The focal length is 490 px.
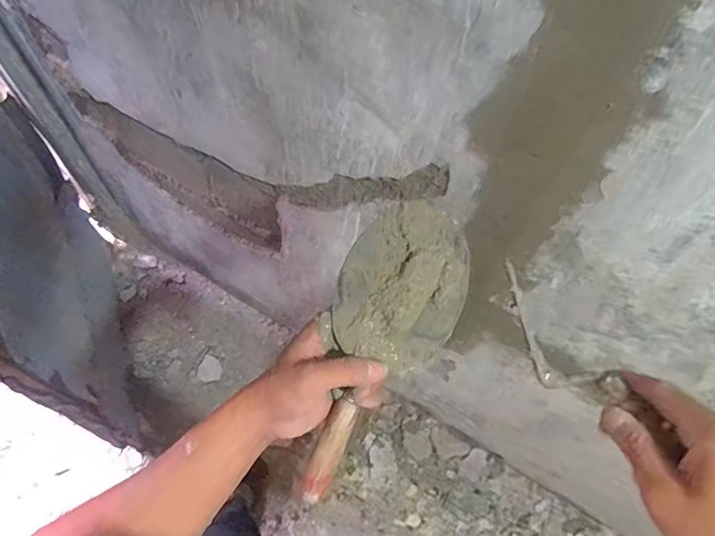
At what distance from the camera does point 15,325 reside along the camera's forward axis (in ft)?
2.474

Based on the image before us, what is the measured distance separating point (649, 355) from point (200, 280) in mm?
1291

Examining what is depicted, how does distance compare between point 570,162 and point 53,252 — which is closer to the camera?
point 570,162

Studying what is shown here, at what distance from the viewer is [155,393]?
1.472 metres

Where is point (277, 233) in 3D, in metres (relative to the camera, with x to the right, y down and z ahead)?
(-0.178, -0.076, 1.056)

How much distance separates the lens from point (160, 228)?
1493mm

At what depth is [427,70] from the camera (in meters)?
0.531

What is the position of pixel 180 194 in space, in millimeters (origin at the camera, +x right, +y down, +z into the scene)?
(-446, -185, 1188)

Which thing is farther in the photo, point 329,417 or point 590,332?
point 590,332

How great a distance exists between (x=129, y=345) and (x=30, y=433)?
38.0 cm

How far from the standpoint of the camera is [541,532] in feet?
4.310

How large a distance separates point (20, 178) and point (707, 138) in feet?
4.215

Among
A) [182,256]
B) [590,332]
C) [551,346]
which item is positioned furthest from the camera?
[182,256]

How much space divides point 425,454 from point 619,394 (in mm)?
1106

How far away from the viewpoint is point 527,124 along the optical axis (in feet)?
1.678

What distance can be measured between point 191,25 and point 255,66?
0.365 feet

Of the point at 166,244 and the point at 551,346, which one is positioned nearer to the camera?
the point at 551,346

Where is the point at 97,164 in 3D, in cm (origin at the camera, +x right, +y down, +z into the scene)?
(-75.8, -30.2, 135.4)

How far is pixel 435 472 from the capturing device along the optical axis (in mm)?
1372

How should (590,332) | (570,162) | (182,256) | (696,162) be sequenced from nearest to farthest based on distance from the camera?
(696,162)
(570,162)
(590,332)
(182,256)

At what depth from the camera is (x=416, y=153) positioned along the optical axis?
24.98 inches

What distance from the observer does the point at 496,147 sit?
0.556 metres

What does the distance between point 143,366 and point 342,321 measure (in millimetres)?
1285
